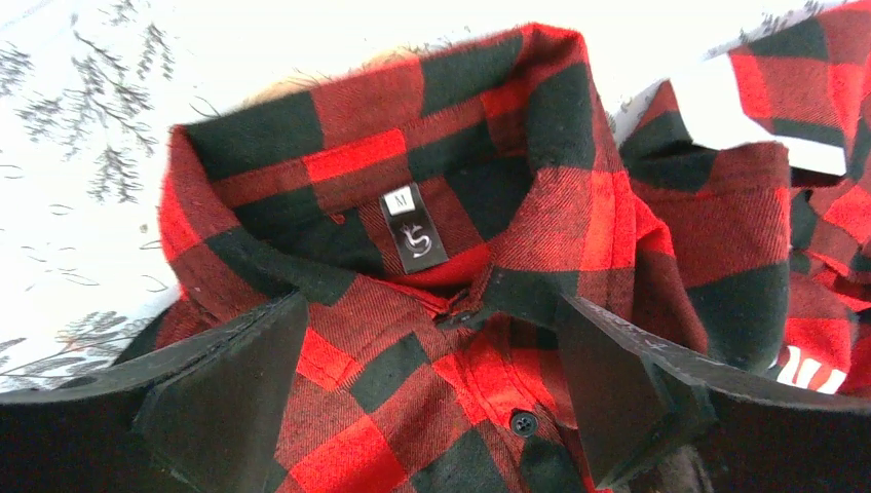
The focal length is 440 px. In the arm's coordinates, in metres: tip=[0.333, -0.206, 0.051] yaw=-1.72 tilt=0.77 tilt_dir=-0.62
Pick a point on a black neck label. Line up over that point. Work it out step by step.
Black neck label: at (415, 238)
Spot straight below the gripper: (413, 293)
Offset right in the picture ≈ 0.002 m
Offset up in the picture ≈ 0.020 m
Picture right, in the arm's axes = (cos(yaw), sin(yaw)) = (cos(-1.72), sin(-1.72)) = (-0.149, -0.989)
Picture up, in the arm's axes = (-sin(yaw), cos(yaw)) = (0.989, -0.149)
Move = offset right · picture right + offset up · picture up = 0.002 · (-0.149, -0.989) + 0.020 · (0.989, -0.149) = (0.019, -0.005) m
New position = tip + move = (0.333, -0.206) + (0.019, -0.005) = (0.352, -0.211) m
Distance to move = √(0.019² + (-0.005)²) = 0.01965 m
Lined up before the move (within 0.02 m)? 0.01965 < 0.02, so yes
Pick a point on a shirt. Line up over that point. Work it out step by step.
Shirt: at (703, 238)
Spot straight below the gripper: (413, 293)
Offset right in the picture ≈ 0.115 m
Offset up in the picture ≈ 0.018 m
Picture right, in the arm's axes = (cos(yaw), sin(yaw)) = (cos(-1.72), sin(-1.72)) = (-0.149, -0.989)
Picture up, in the arm's axes = (-sin(yaw), cos(yaw)) = (0.989, -0.149)
Move = offset right · picture right + offset up · picture up = 0.115 · (-0.149, -0.989) + 0.018 · (0.989, -0.149) = (0.001, -0.116) m
New position = tip + move = (0.333, -0.206) + (0.001, -0.116) = (0.334, -0.322) m
Distance to move = √(0.001² + (-0.116)²) = 0.116 m
Lined up before the move (within 0.02 m)? 0.116 ≥ 0.02, so no
